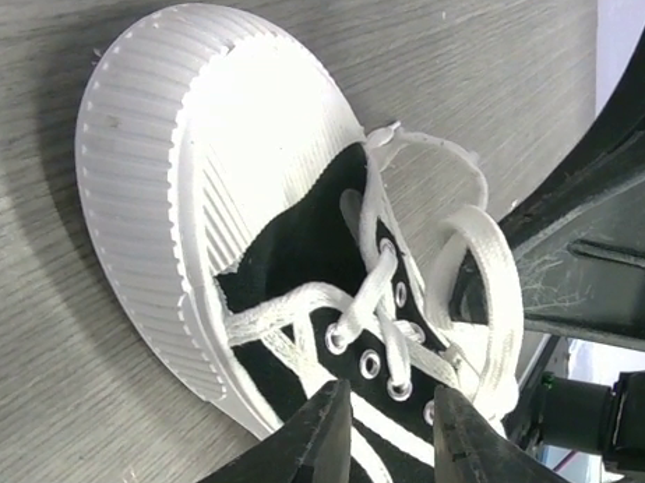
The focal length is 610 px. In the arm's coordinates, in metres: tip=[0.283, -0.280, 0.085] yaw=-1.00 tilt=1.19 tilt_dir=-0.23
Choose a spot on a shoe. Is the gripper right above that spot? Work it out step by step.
Shoe: at (278, 302)
Spot straight below the gripper: (292, 377)
Error right in the image ~ -0.006 m
Error up in the image ~ 0.020 m
Image right, in the arm's axes = (cos(yaw), sin(yaw)) = (cos(-1.00), sin(-1.00)) = (0.540, -0.841)
Image up, in the arm's axes = (-sin(yaw), cos(yaw)) = (0.841, 0.540)
Move = error right * image right + error up * image up = -0.006 * (0.540, -0.841) + 0.020 * (0.841, 0.540) = (0.014, 0.016) m
Goal = tip + move = (0.283, -0.280) + (0.014, 0.016) = (0.297, -0.264) m
Length of the move = sqrt(0.014**2 + 0.016**2) = 0.021 m
Lined up (within 0.02 m)? 0.021 >= 0.02, so no
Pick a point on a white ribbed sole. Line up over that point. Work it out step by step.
White ribbed sole: at (215, 115)
Spot straight below the gripper: (292, 377)
Error right in the image ~ -0.023 m
Error up in the image ~ 0.065 m
Image right, in the arm's axes = (cos(yaw), sin(yaw)) = (cos(-1.00), sin(-1.00)) = (0.540, -0.841)
Image up, in the arm's axes = (-sin(yaw), cos(yaw)) = (0.841, 0.540)
Move = error right * image right + error up * image up = -0.023 * (0.540, -0.841) + 0.065 * (0.841, 0.540) = (0.042, 0.054) m
Goal = tip + move = (0.283, -0.280) + (0.042, 0.054) = (0.325, -0.226) m
Length of the move = sqrt(0.042**2 + 0.054**2) = 0.068 m
Lined up already (within 0.02 m)? 0.068 >= 0.02, so no
